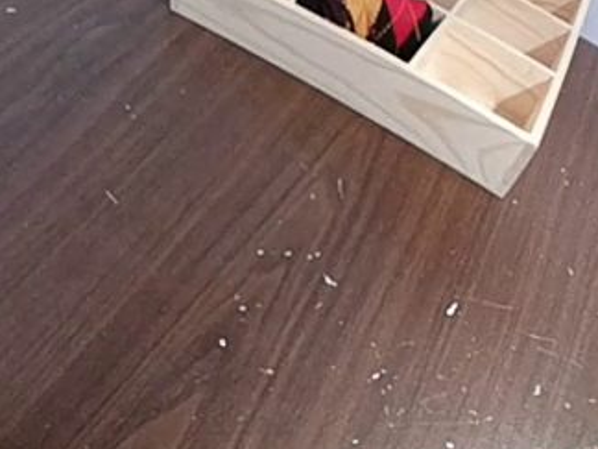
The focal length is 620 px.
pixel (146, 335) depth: 28.2 cm
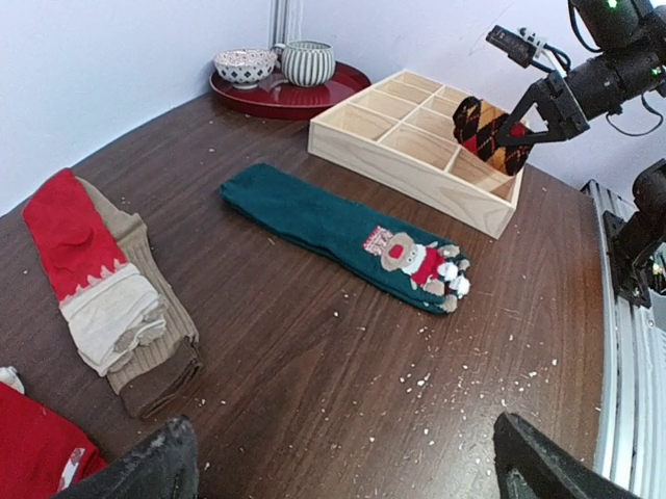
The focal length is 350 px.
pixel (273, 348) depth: 26.4 cm
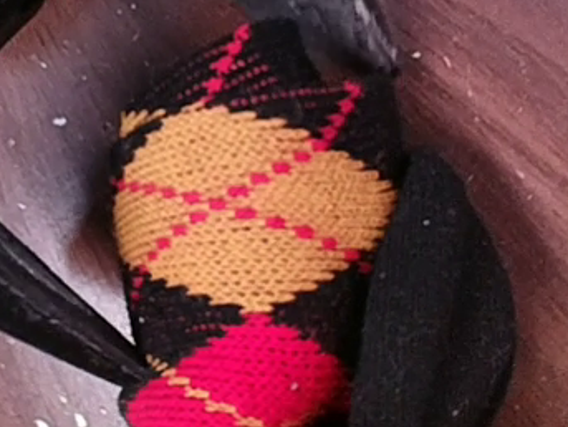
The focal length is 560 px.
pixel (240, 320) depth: 7.9 cm
